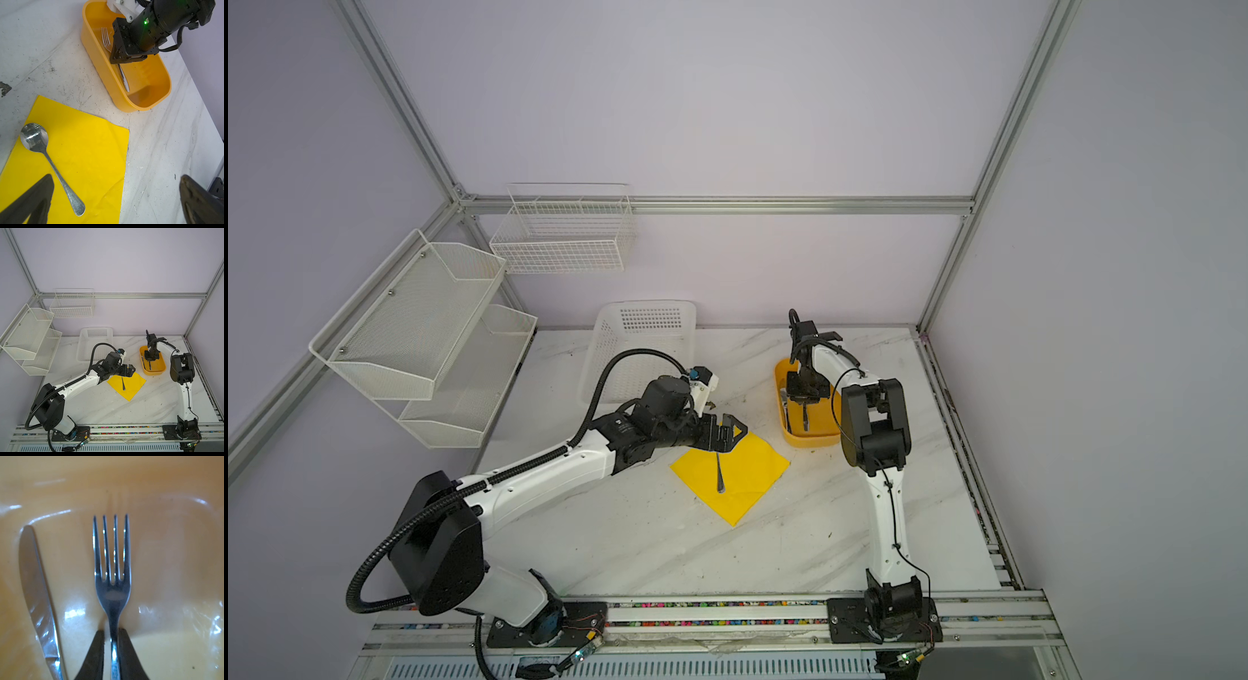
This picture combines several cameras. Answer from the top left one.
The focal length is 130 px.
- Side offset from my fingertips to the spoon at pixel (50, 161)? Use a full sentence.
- The left-right offset of the spoon at pixel (50, 161) with respect to the end effector is 0.109 m left.
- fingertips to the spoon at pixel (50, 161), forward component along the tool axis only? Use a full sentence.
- Only counting the approach direction, the spoon at pixel (50, 161) is forward of the fingertip plane by 0.091 m.
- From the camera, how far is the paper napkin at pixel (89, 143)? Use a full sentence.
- The picture puts the paper napkin at pixel (89, 143) at a depth of 0.248 m.
